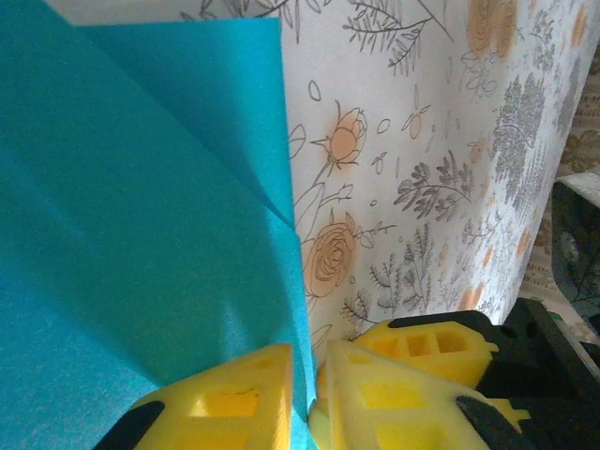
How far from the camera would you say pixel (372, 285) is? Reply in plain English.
Roughly 153 millimeters.

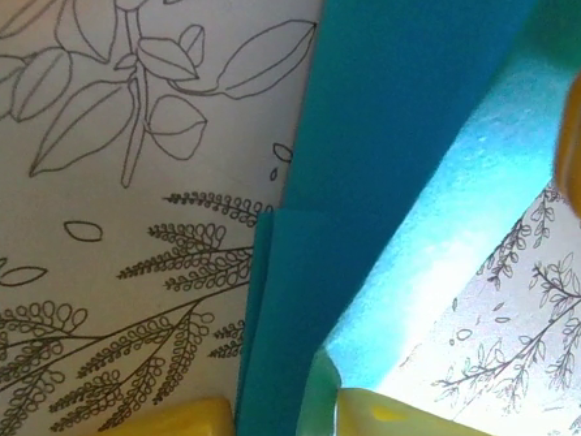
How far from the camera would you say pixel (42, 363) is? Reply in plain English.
Roughly 73 millimeters.

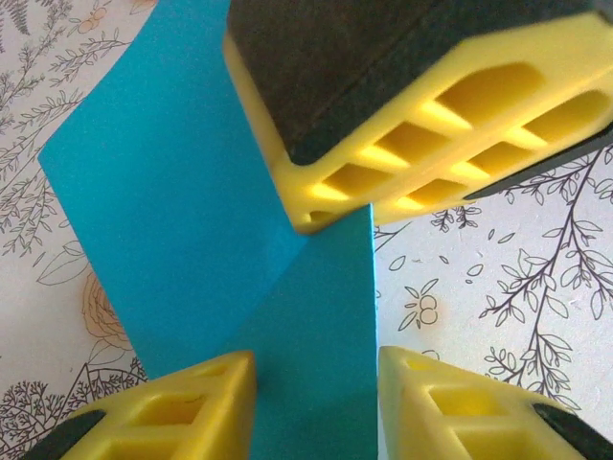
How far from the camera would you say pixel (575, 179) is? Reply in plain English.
Roughly 116 millimeters.

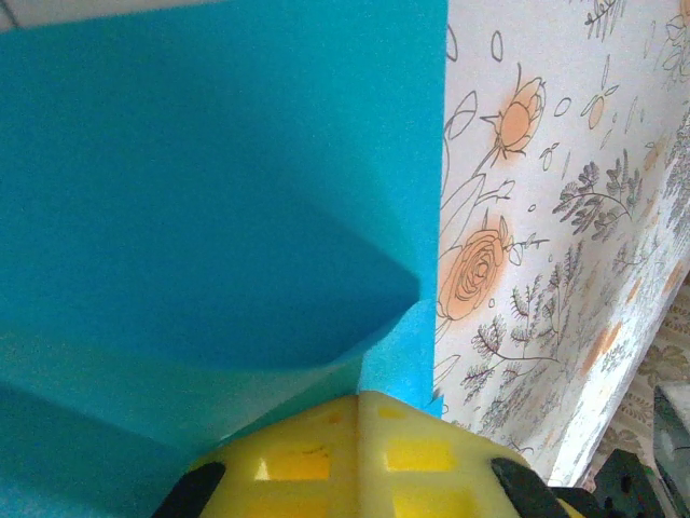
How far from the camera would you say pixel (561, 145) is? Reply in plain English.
Roughly 117 millimeters.

